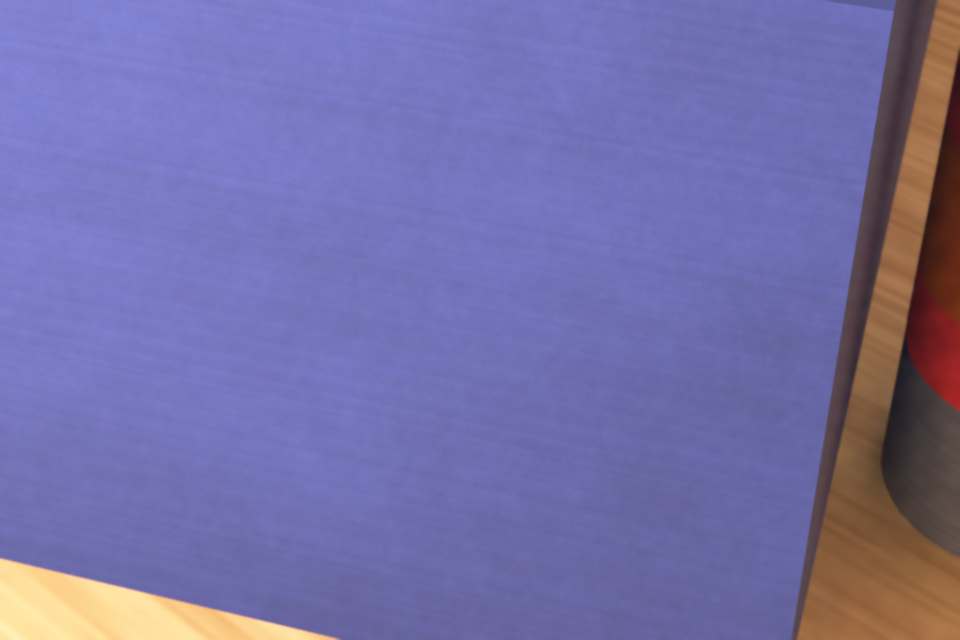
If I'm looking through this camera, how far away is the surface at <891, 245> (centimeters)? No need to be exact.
~49 cm
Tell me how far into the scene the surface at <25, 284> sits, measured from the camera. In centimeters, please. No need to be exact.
~35 cm
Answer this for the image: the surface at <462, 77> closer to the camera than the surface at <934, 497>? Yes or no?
yes
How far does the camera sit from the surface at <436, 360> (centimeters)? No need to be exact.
~33 cm
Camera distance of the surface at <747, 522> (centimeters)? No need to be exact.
~33 cm
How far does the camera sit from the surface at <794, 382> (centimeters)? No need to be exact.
~31 cm
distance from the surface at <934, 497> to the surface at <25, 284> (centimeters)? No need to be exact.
~20 cm
